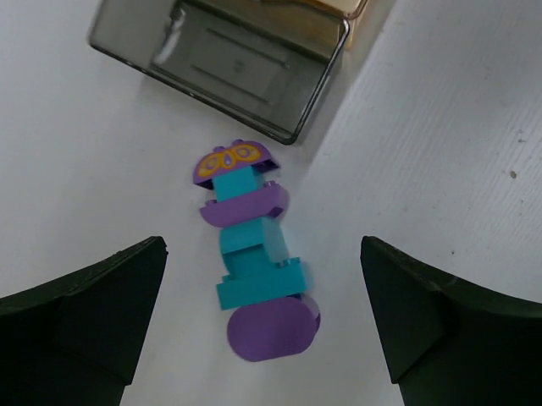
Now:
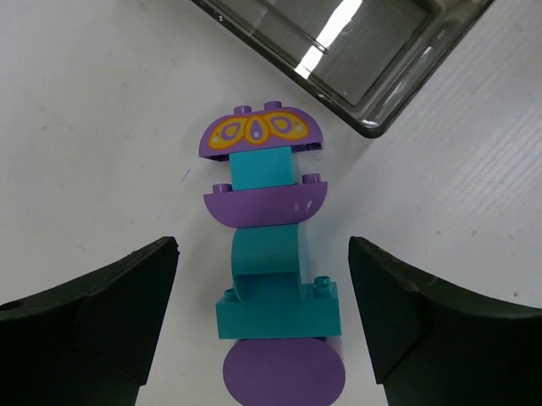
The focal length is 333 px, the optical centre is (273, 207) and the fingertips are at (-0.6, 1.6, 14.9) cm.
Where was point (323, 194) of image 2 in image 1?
[276, 193]
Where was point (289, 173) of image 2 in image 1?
[252, 183]
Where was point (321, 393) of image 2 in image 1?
[299, 337]
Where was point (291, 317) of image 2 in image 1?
[269, 283]
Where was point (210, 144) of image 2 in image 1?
[199, 174]
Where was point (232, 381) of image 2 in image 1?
[234, 340]
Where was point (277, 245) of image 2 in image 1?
[250, 233]
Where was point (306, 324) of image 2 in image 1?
[281, 286]
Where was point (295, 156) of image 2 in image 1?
[262, 176]
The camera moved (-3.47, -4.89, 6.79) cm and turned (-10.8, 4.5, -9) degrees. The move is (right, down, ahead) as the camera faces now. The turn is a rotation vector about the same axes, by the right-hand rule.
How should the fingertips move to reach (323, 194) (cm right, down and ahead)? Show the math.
In image 1: (276, 193)
Lens distortion: small
Without the rotation = (276, 193) rotated by (10.8, -4.5, 9) degrees = (257, 128)
Shift in x = 257 - 323 = -66 px
Pixels from centre = 257 - 273 = -16 px
Depth = (focal length · move right - pixels from centre · move ahead) / shift = (333 · (-3.47) - (-16) · 6.79) / (-66) = (-1155.51 - (-108.64)) / (-66) = -1046.87 / (-66) = 15.9 cm
Right of the camera = (x - centre x) · depth / focal length = (323 - 273) · 15.9 / 333 = 2.4 cm
Down from the camera = (y - centre y) · depth / focal length = (194 - 207) · 15.9 / 333 = -0.6 cm
From the fingertips = (right, down, depth) - fingertips = (2.4, -0.6, 15.9) - (-0.6, 1.6, 14.9) = (3.0, -2.2, 1.0) cm
Would the fingertips close on that exact spot? no
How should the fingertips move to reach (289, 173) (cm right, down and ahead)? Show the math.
In image 1: (252, 183)
Lens distortion: small
Without the rotation = (252, 183) rotated by (10.8, -4.5, 9) degrees = (234, 113)
Shift in y = 113 - 173 = -60 px
Pixels from centre = 113 - 207 = -94 px
Depth = (focal length · move down - pixels from centre · move ahead) / shift = (333 · (-4.89) - (-94) · 6.79) / (-60) = (-1628.37 - (-638.26)) / (-60) = -990.11 / (-60) = 16.5 cm
Right of the camera = (x - centre x) · depth / focal length = (289 - 273) · 16.5 / 333 = 0.8 cm
Down from the camera = (y - centre y) · depth / focal length = (173 - 207) · 16.5 / 333 = -1.7 cm
From the fingertips = (right, down, depth) - fingertips = (0.8, -1.7, 16.5) - (-0.6, 1.6, 14.9) = (1.4, -3.3, 1.6) cm
Would the fingertips close on that exact spot? no
